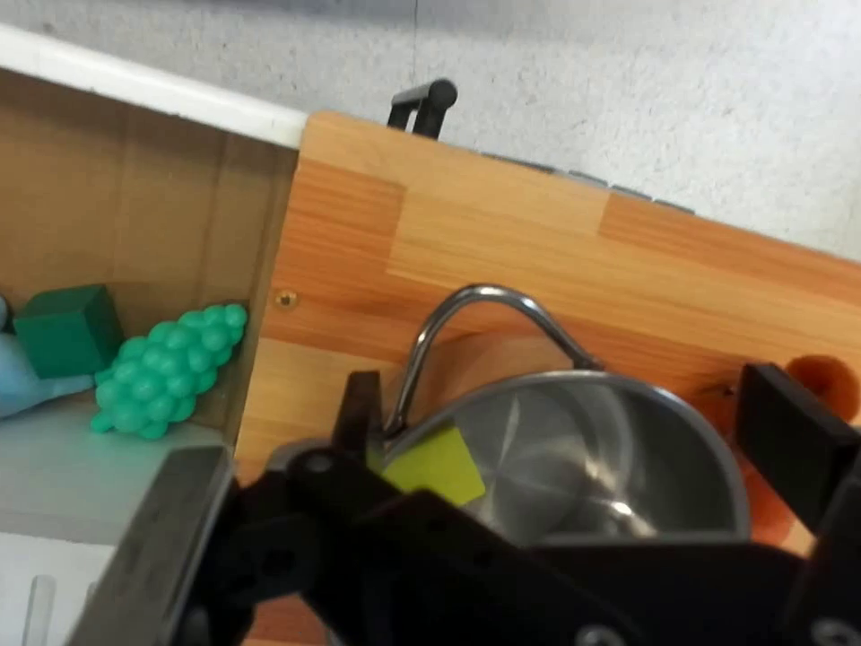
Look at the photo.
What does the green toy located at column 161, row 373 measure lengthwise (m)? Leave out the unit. 0.070
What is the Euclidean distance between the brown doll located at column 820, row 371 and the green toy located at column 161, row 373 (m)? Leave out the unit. 0.259
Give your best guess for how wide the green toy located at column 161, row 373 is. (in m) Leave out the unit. 0.038
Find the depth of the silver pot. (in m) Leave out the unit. 0.220
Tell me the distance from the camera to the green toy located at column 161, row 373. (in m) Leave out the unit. 0.288
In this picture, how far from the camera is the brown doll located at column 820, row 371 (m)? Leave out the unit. 0.216
